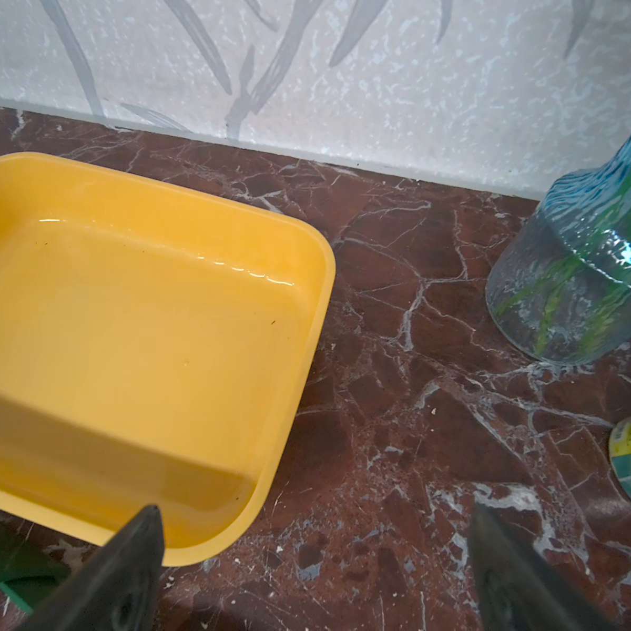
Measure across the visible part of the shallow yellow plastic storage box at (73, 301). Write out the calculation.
True span ≈ 26.6 cm
Opposite edges: (12, 512), (112, 171)
Span in pixels = √((112 - 12)² + (512 - 171)²) = 355 px
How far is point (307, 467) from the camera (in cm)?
28.3
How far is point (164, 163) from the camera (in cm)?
44.8
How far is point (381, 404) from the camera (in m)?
0.310
